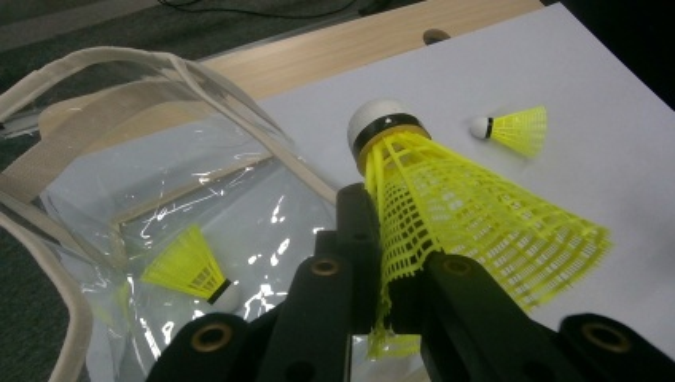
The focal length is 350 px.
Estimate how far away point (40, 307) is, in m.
0.936
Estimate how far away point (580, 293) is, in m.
0.378
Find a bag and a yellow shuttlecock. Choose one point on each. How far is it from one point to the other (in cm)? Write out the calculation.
Bag: at (159, 161), depth: about 36.8 cm
Yellow shuttlecock: at (516, 129), depth: about 41.6 cm
Gap across the image: about 41.0 cm
Depth gap = 41.6 - 36.8 = 4.8 cm
Distance = sqrt(gap across the image^2 + depth gap^2) = sqrt(41.0^2 + 4.8^2) = 41.3 cm
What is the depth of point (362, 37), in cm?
52.2
